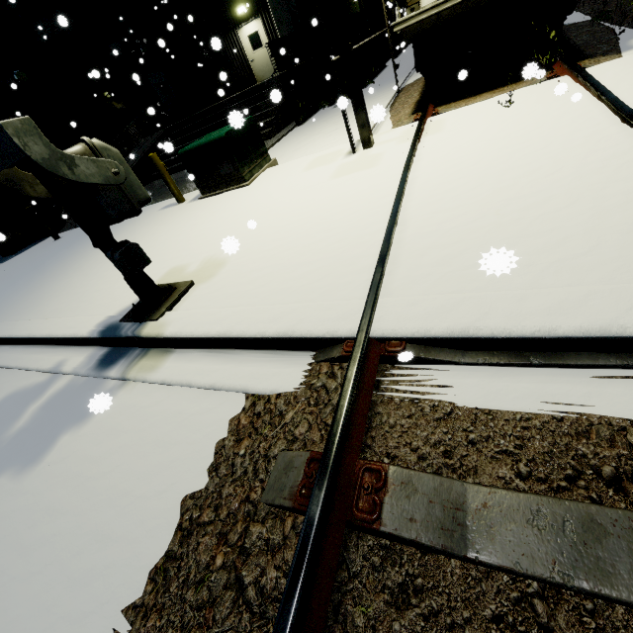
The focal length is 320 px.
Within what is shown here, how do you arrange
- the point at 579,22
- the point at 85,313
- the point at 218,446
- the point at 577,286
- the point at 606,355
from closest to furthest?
the point at 606,355, the point at 577,286, the point at 218,446, the point at 85,313, the point at 579,22

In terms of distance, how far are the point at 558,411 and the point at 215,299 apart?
3.00m

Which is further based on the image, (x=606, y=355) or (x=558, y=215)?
(x=558, y=215)

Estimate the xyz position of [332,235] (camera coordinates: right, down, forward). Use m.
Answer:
(0.18, -0.89, 3.51)

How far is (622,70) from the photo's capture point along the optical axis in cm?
406

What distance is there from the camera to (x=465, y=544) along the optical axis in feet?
4.31

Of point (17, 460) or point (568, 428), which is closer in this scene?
point (568, 428)

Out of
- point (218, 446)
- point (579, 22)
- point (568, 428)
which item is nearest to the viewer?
point (568, 428)

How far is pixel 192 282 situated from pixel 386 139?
425cm

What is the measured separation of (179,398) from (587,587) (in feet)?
9.06

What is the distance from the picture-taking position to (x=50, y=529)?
2254 millimetres

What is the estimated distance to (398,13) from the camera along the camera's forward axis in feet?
99.9

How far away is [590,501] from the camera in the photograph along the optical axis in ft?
4.26

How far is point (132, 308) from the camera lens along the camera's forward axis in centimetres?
386

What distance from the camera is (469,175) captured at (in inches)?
134

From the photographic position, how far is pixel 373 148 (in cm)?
546

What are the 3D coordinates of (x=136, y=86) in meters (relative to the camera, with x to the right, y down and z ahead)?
(-9.52, -12.19, 16.78)

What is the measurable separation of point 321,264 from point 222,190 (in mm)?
5085

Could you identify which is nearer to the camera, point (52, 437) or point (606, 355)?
point (606, 355)

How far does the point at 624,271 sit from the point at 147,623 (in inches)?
126

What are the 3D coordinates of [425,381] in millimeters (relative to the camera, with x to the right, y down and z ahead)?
(682, 404, 1976)

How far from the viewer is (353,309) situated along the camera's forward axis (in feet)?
7.81

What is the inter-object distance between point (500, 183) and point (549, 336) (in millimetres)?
1993
